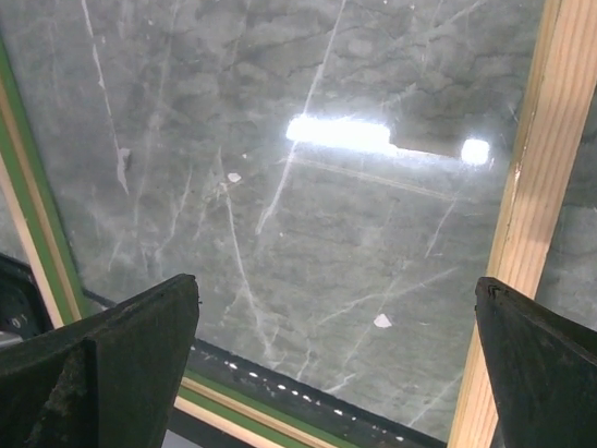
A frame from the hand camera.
### Give the depth of the point at (538, 92) relative to the camera. In inches, please. Don't use digits.
six inches

### Find the depth of the point at (238, 371). In inches, please. Don't use digits.
thirteen inches

### does the camera sit more than 10 inches from the point at (586, 316)
no

### is the point at (284, 377) nearer to camera compared to the point at (417, 48)
no

### In this photo, does the point at (455, 249) lie less than 5 inches from the point the shot was taken from?
no

### I want to know how far the point at (417, 48) is from the point at (538, 92). In inches, please. Don't use digits.
two inches

